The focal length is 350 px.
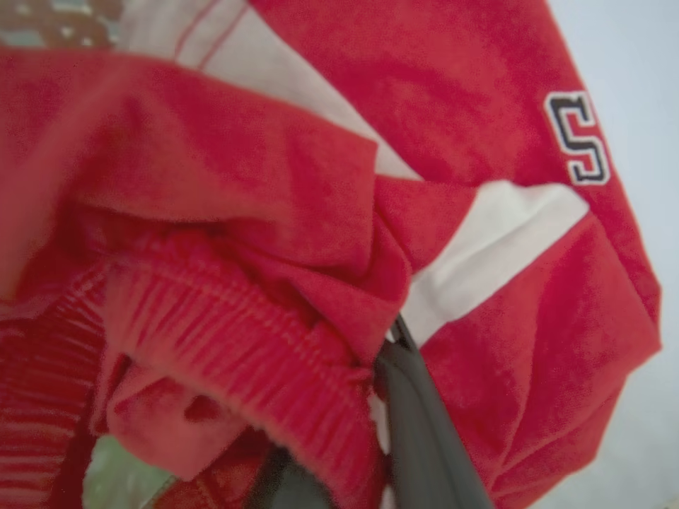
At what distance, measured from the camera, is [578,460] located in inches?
3.92

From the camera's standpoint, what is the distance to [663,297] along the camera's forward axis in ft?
0.34

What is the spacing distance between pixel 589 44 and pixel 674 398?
11.8 cm

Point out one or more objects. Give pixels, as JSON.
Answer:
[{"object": "clothing", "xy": [503, 339]}]

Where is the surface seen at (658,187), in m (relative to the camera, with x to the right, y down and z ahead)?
(0.097, -0.021, 0.099)

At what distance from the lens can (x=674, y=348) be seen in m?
0.11

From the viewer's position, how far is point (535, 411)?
9.7 centimetres

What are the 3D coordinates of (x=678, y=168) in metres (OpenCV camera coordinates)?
(0.102, -0.026, 0.097)

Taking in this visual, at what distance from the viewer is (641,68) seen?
0.303ft

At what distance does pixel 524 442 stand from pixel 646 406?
0.170ft

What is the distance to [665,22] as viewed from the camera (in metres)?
0.09

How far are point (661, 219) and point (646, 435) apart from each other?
74 mm

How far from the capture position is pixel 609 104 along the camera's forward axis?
0.10m

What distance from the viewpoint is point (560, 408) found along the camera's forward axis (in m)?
0.10
